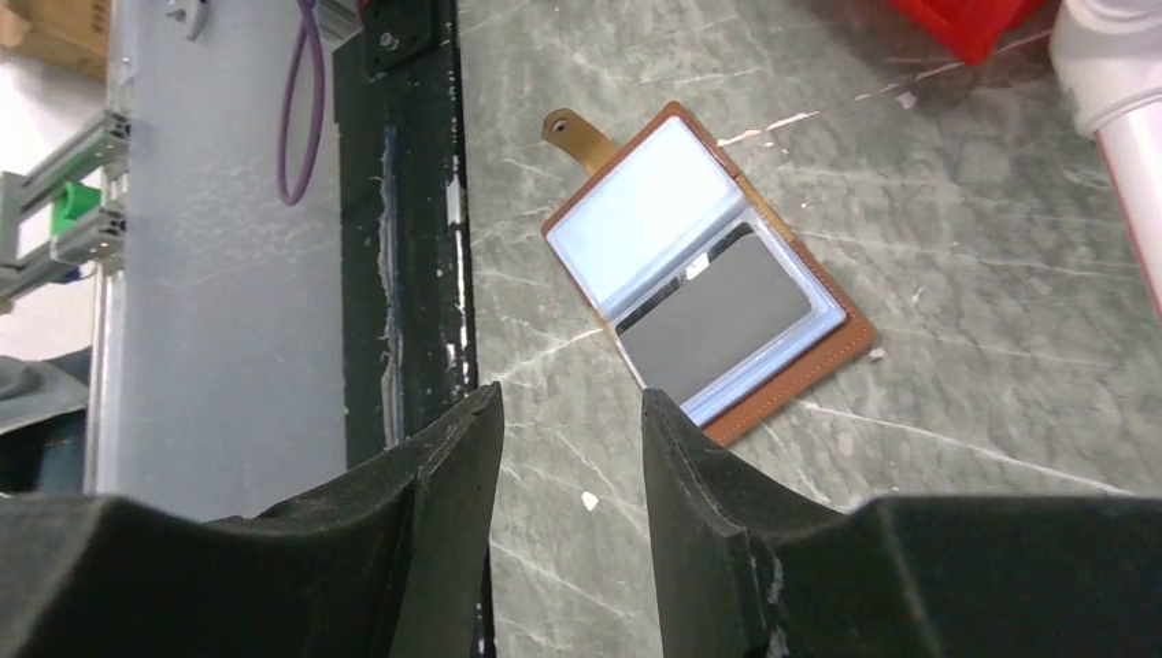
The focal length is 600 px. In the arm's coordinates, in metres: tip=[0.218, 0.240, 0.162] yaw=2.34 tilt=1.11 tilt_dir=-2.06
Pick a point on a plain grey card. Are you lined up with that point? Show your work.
Plain grey card: pixel (740, 302)
Where the gripper would land if it went straight down: (747, 409)
Offset right in the image ≈ 0.000 m
Offset up in the image ≈ 0.049 m
Image right, in the arm's axes = (cos(yaw), sin(yaw)) = (cos(2.34), sin(2.34)) = (-0.696, 0.718)
Image up, in the arm's axes = (-sin(yaw), cos(yaw)) = (-0.718, -0.696)
Move = offset right × image right + offset up × image up = 0.000 × (-0.696, 0.718) + 0.049 × (-0.718, -0.696) = (-0.035, -0.034) m
Goal = tip + move = (0.218, 0.240) + (-0.035, -0.034) = (0.183, 0.206) m
Length of the move = √((-0.035)² + (-0.034)²) = 0.049 m
Lined up (within 0.02 m)? 0.049 ≥ 0.02, so no
